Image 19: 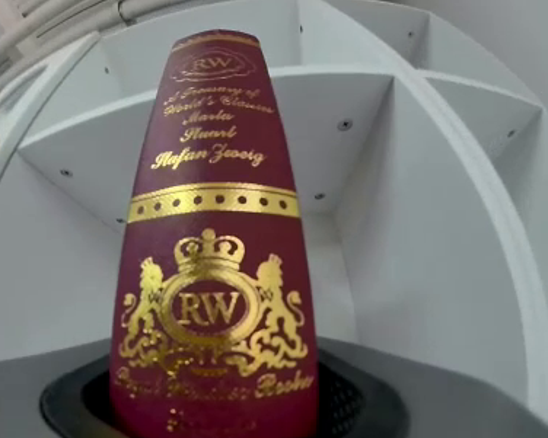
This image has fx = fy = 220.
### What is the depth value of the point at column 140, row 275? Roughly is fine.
Approximately 0.06 m

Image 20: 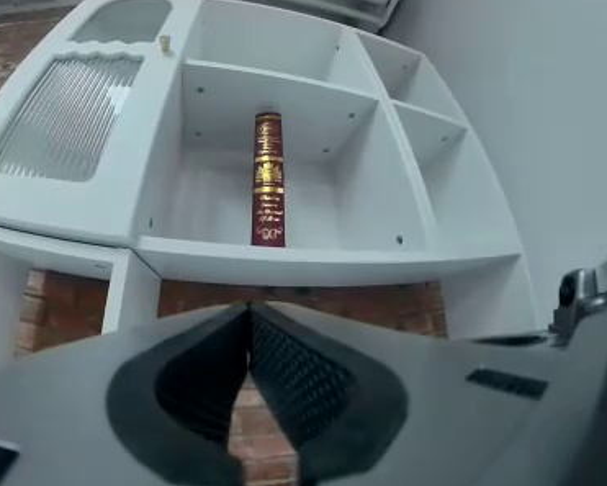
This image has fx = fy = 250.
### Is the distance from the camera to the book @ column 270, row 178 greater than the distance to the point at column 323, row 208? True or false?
False

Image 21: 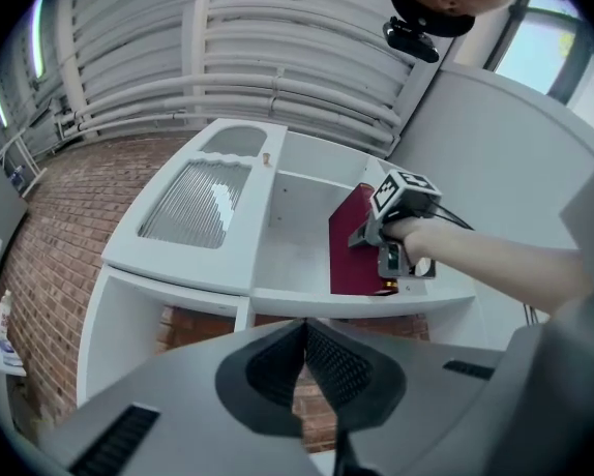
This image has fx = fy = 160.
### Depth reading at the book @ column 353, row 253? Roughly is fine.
Approximately 0.34 m

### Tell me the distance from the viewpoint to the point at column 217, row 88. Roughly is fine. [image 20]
Approximately 0.36 m

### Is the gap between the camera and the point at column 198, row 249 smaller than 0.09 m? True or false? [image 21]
False

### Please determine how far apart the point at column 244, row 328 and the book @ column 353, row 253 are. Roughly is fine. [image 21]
Approximately 0.27 m

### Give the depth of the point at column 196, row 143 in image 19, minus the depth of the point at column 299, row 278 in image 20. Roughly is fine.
-0.36 m

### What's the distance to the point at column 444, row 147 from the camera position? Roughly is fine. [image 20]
Approximately 0.62 m

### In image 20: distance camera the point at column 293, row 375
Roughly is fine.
Approximately 0.09 m

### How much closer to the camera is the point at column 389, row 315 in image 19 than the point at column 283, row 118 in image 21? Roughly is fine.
0.81 m

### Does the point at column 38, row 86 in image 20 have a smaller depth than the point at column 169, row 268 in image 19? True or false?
False

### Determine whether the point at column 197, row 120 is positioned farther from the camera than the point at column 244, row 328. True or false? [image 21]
True

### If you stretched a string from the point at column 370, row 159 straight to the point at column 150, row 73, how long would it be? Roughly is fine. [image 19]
Approximately 0.44 m

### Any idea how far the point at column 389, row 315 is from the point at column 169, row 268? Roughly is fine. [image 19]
Approximately 0.26 m

